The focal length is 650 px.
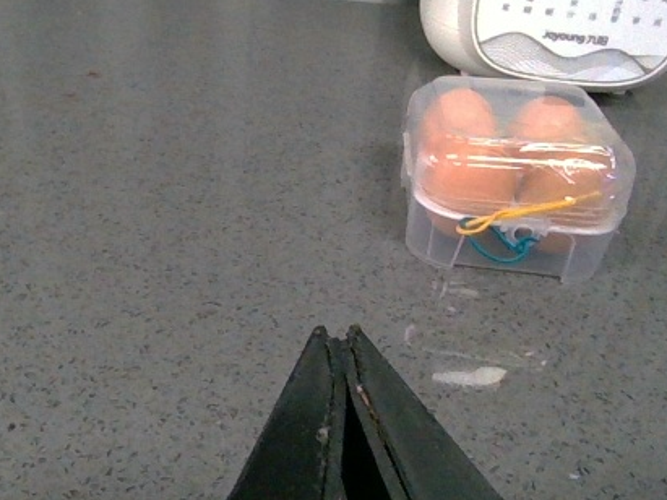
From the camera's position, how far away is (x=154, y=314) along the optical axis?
278 millimetres

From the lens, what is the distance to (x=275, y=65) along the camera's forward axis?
542mm

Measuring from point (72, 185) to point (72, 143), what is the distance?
53 mm

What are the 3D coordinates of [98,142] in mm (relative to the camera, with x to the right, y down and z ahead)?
(-151, -69, 401)

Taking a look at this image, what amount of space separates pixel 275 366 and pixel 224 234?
3.72 inches

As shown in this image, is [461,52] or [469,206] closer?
[469,206]

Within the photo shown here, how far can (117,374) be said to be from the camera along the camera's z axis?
249 mm

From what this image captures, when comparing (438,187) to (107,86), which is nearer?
(438,187)

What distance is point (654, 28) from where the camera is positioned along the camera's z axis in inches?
18.93

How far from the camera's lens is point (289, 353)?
26.8cm

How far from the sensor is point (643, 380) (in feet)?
0.920

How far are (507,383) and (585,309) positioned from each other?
7.0cm

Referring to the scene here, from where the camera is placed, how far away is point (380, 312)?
29.6 centimetres

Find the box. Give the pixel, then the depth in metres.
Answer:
(520, 176), 0.304 metres

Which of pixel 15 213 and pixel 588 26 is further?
pixel 588 26

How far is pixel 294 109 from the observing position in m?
0.468

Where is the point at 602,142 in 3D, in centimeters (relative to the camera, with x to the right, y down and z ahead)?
(12.3, -5.0, 30.7)

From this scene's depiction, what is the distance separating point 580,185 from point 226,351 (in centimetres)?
17.3
